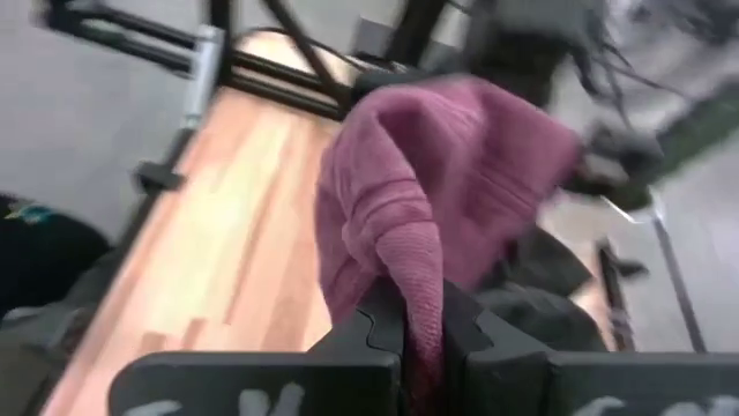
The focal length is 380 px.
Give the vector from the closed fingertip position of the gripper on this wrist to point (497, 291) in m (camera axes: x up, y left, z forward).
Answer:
(-0.058, -0.108, 0.243)

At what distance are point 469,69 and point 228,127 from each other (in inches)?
18.39

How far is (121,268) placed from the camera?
447 millimetres

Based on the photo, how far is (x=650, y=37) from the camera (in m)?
2.734

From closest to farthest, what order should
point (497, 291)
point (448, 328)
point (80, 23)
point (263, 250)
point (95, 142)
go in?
point (448, 328)
point (497, 291)
point (263, 250)
point (80, 23)
point (95, 142)

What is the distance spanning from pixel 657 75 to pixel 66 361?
12.770 feet

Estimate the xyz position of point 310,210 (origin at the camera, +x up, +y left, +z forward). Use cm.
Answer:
(-0.1, 9.0, 55.9)

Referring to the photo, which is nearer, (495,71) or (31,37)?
(495,71)

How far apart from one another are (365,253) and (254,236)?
0.445m

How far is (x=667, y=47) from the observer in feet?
10.676

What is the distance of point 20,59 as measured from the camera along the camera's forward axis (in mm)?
1479

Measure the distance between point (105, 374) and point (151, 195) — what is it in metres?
0.222

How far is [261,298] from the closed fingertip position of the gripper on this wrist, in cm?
40.7

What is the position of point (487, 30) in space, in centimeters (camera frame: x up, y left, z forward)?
(9.5, -6.2, 19.8)

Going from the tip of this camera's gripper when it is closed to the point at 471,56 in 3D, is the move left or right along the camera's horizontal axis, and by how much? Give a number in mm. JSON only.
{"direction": "right", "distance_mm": 50}

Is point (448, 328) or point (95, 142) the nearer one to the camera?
point (448, 328)

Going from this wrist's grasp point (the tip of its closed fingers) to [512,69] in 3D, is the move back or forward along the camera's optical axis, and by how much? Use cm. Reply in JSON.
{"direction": "forward", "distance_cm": 10.7}

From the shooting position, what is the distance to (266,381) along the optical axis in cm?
3.6

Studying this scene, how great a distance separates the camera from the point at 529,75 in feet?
0.712

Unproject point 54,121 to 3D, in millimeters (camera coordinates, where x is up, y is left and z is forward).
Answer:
(330, 1184, 1392)

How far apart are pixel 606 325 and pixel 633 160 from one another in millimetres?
510

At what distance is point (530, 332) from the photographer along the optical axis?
0.374 m

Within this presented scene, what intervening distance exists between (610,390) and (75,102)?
74.72 inches

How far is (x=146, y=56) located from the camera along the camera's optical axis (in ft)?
1.996

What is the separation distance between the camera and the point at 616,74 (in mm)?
2776

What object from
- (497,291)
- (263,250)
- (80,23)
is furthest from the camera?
(80,23)

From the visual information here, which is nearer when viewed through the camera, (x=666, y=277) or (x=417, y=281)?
(x=417, y=281)
